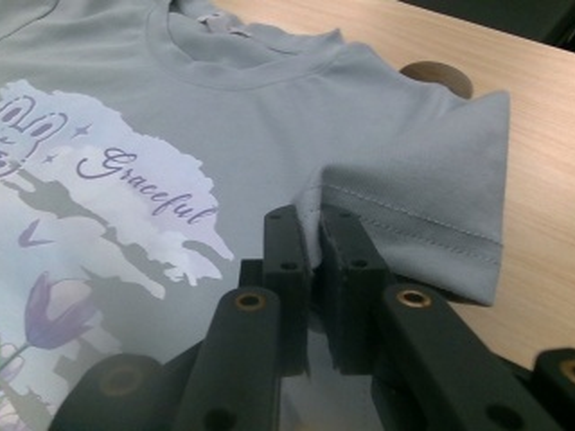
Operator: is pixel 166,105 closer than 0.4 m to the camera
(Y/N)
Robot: Y
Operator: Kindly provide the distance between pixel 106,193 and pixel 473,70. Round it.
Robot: Estimated: 0.25 m.
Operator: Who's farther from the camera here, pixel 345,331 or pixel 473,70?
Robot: Pixel 473,70 is farther.
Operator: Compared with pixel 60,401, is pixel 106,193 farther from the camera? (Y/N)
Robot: Y
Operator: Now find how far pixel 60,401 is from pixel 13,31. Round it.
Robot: About 0.29 m.
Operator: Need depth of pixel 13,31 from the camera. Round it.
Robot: Roughly 0.30 m.
